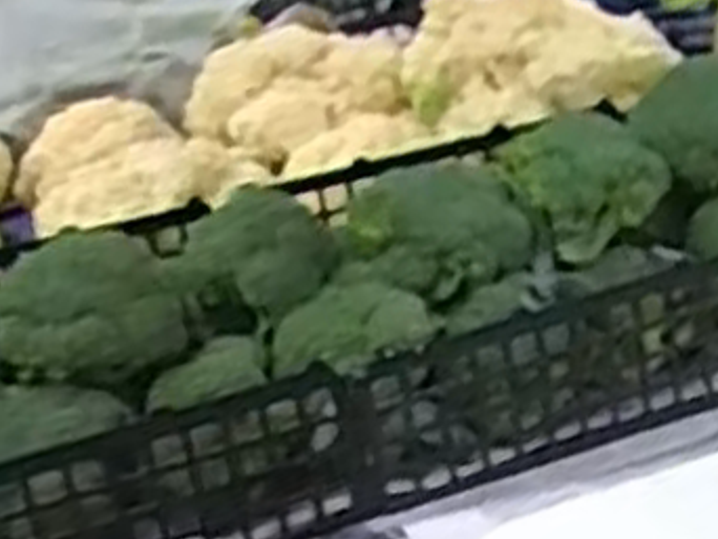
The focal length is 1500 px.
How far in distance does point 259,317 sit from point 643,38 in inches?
21.48

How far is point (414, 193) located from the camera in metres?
1.058

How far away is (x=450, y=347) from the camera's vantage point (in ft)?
3.284

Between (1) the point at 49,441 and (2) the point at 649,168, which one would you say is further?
(2) the point at 649,168

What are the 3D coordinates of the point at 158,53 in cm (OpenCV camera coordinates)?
(-21.2, -22.9, 157.9)

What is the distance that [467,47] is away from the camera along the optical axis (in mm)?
1405

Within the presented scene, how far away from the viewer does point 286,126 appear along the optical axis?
1.441m

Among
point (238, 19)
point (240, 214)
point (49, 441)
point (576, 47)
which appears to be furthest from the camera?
point (238, 19)

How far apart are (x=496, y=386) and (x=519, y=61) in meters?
0.442

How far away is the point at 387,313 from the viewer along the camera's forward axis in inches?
39.60

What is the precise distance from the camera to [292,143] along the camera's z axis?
1.425m

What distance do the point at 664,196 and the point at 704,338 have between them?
5.17 inches

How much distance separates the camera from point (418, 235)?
1057mm

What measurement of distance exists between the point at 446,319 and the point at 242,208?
17.0cm

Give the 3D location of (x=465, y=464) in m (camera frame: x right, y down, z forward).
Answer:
(0.072, 0.133, 1.025)

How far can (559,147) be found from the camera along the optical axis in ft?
3.625

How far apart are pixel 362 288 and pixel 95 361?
0.626 ft

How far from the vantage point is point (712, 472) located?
715mm

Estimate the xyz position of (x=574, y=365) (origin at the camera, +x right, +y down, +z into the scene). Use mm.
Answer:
(149, 67, 1034)

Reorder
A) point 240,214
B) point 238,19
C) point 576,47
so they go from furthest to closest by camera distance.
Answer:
1. point 238,19
2. point 576,47
3. point 240,214

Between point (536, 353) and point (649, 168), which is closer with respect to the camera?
point (536, 353)

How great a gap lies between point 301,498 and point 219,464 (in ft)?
0.217
